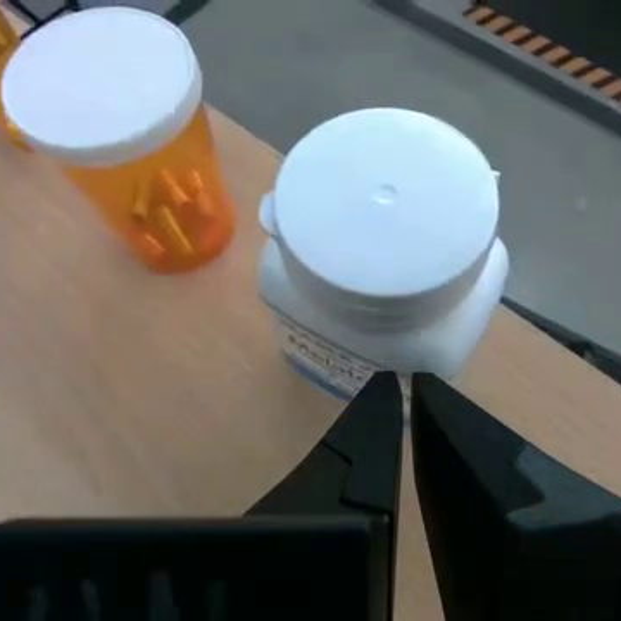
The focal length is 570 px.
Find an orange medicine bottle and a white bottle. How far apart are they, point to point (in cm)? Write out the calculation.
Orange medicine bottle: pixel (102, 71), depth ≈ 13.1 cm
White bottle: pixel (383, 268), depth ≈ 9.2 cm
Offset in the image plane ≈ 8.1 cm
Depth offset = 13.1 − 9.2 = 3.9 cm
Straight-line distance = √(offset in the image plane² + depth offset²) = √(8.1² + 3.9²) = 9.0 cm
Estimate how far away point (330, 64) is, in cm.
155.0
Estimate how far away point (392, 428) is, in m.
0.08
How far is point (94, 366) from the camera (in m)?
0.17
